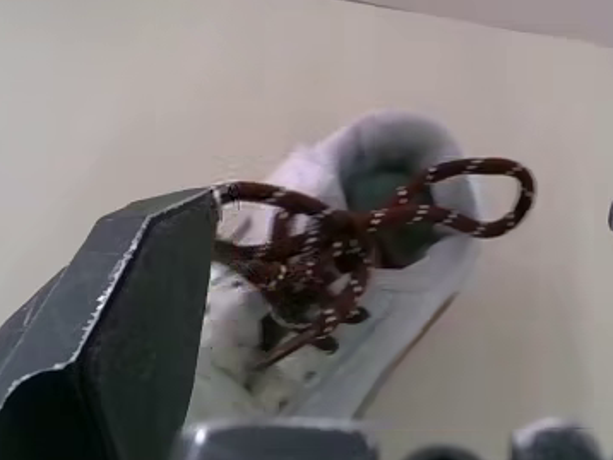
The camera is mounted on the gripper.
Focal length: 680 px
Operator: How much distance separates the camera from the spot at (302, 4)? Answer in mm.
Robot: Approximately 276 mm.
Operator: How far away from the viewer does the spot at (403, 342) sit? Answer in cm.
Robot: The spot at (403, 342) sits about 19.1 cm away.
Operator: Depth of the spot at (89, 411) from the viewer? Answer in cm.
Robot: About 6.3 cm from the camera.
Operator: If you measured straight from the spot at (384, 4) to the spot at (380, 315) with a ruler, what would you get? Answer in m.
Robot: About 0.159 m, straight-line.
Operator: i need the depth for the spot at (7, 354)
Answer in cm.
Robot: About 6.4 cm.
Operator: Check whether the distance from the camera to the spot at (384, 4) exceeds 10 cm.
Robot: Yes
